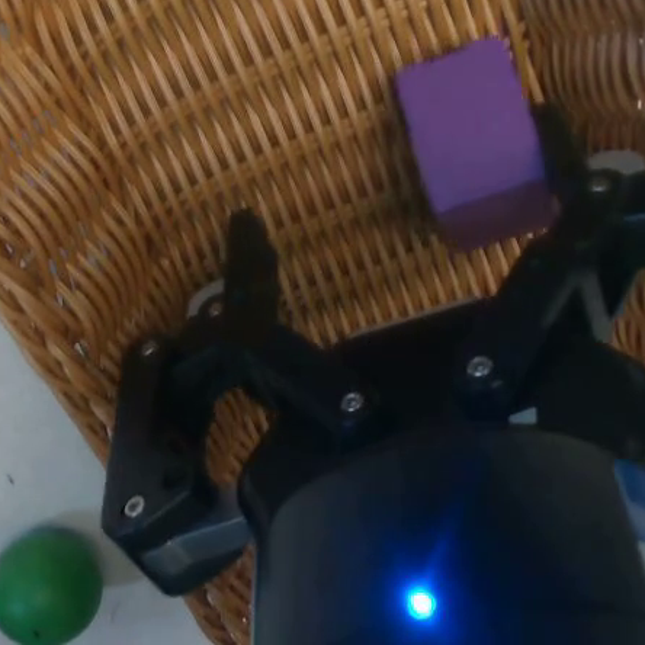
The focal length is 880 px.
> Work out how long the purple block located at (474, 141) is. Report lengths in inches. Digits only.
2.1
